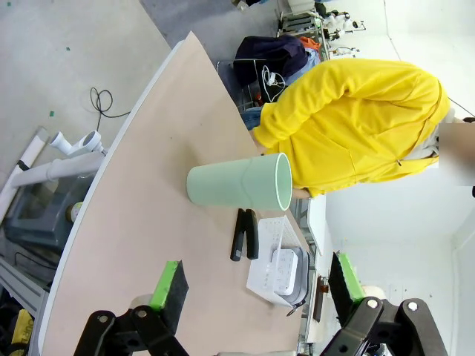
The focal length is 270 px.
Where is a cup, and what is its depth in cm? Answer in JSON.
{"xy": [237, 183], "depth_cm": 39.3}
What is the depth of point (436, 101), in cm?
61.1
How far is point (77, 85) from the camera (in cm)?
104.8
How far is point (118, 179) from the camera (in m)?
0.32
